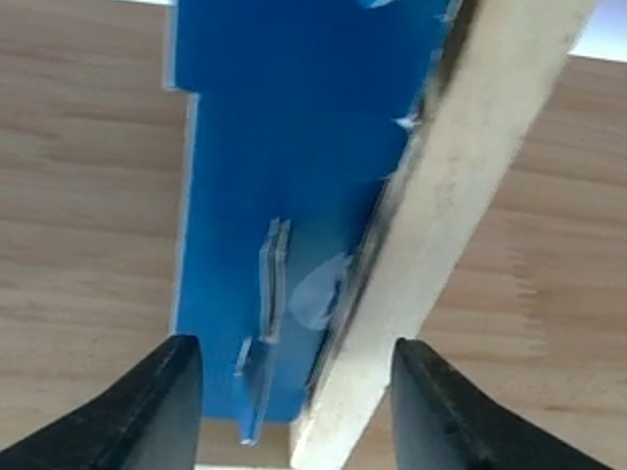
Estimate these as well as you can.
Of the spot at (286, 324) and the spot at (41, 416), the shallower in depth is the spot at (286, 324).
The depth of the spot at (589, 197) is 308 millimeters.
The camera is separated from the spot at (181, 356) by 134 millimeters.
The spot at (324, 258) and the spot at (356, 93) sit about 47 millimeters from each other.
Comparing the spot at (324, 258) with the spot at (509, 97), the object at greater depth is the spot at (324, 258).
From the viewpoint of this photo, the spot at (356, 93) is 104 millimeters away.
